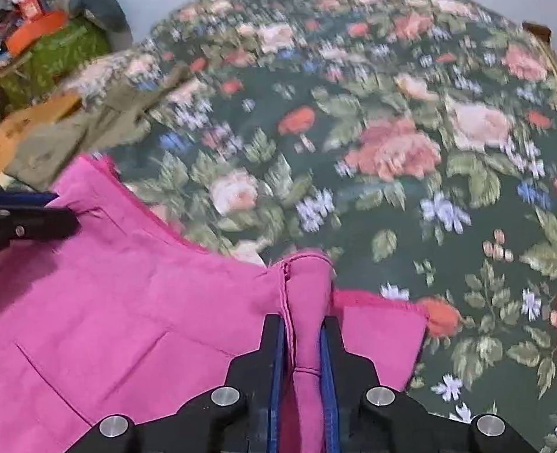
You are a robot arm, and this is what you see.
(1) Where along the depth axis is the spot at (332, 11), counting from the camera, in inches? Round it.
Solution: 19 inches
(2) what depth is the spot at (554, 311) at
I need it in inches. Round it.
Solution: 5 inches
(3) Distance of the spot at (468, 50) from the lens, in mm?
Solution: 306 millimetres
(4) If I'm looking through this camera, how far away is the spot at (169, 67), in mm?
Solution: 547 millimetres
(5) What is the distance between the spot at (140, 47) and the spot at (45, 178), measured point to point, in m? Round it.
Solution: 0.34 metres
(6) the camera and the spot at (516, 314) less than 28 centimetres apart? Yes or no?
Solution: yes
